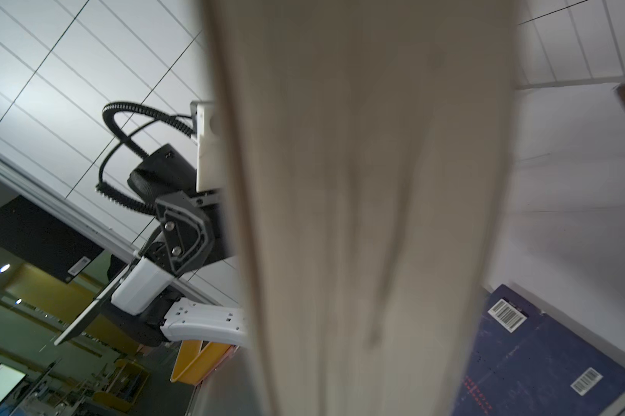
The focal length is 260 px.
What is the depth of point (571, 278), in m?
0.320
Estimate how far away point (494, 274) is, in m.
0.391
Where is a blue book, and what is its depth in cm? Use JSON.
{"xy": [542, 387], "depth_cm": 25.6}
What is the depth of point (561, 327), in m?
0.276
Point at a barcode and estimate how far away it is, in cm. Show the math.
Pixel: (591, 377)
Endpoints: (576, 391), (596, 371)
Size in the image = sqrt((596 - 576)^2 + (391 - 371)^2) = 28 px
Actual size ≈ 2.6 cm
Distance = focal length * actual size / size in the image = 260 * 2.6 / 28 = 24.1 cm
